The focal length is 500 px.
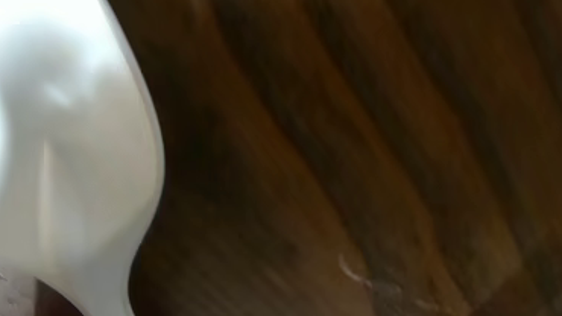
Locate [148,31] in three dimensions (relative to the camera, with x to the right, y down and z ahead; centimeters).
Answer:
(-1.7, -1.6, 6.3)

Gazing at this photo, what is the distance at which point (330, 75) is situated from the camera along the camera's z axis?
0.068 metres

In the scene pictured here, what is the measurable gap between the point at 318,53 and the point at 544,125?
0.034 meters

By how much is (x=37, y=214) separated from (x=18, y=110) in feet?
0.052

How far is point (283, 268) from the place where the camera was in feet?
0.268

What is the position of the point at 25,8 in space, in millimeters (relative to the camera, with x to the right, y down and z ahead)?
(-30, -17, 57)

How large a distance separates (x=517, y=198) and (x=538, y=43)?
0.078 feet

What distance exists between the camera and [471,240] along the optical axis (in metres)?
0.082

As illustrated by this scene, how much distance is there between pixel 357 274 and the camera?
0.083 meters

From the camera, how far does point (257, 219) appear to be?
0.253 feet

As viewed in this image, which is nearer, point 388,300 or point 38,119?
point 38,119

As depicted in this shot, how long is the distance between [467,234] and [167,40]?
55 millimetres

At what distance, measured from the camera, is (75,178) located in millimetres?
67

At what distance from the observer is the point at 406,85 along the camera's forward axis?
0.069 m

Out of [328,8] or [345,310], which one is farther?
[345,310]

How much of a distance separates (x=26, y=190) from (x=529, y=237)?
0.256 ft

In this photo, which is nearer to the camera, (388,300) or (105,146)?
(105,146)

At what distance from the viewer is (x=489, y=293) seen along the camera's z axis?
87mm

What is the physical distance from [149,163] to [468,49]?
0.045m

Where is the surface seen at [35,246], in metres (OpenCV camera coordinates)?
(-0.037, 0.013, 0.071)

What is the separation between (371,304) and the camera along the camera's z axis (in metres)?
0.087
